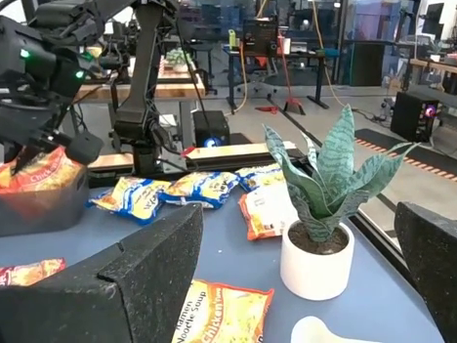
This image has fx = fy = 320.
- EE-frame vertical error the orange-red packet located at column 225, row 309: Down by 0.23 m.
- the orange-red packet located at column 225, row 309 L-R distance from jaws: Left by 0.07 m.
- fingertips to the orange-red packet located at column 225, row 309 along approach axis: 0.18 m.
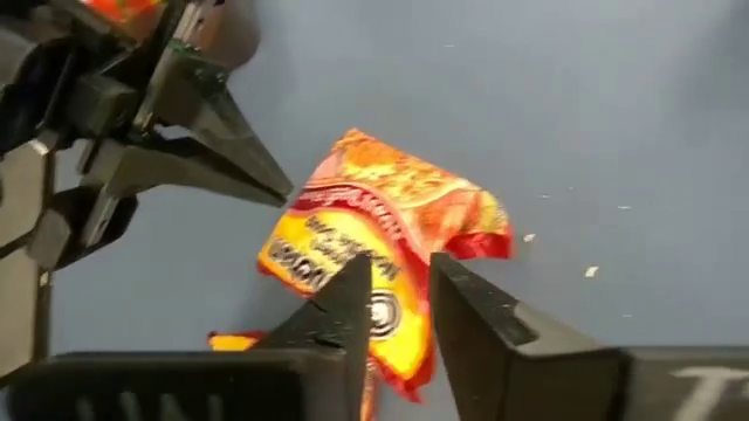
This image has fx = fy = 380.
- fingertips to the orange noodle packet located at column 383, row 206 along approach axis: 0.08 m.
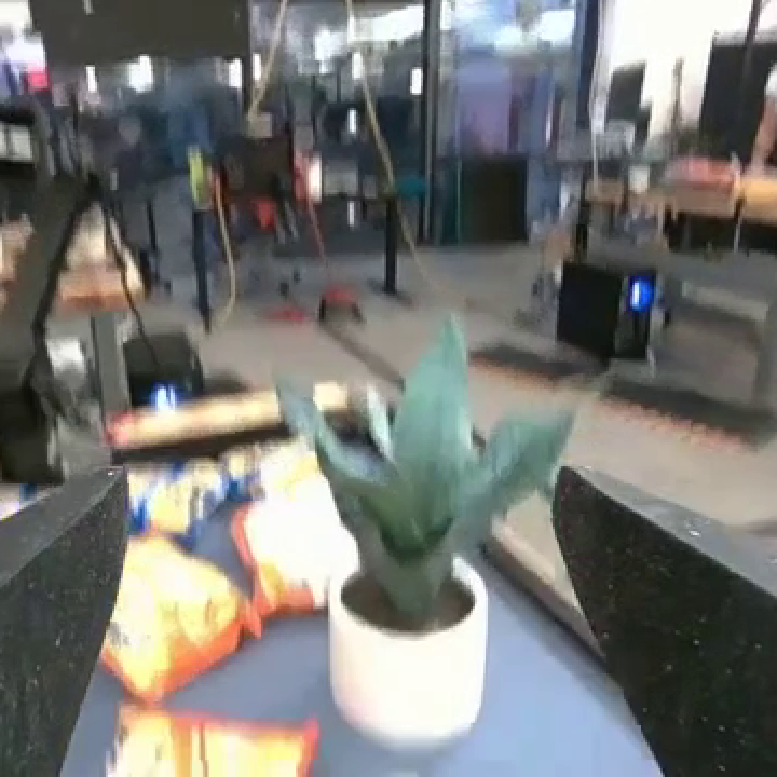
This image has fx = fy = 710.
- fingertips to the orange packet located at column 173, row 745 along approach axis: 0.18 m.
